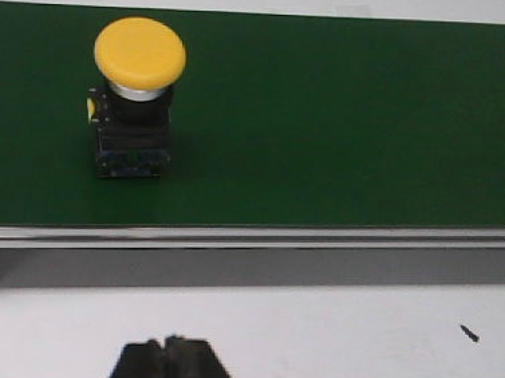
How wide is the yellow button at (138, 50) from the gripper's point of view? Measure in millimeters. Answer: About 38 millimeters, judging by the image.
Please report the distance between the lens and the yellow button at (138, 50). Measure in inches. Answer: 10.8 inches.
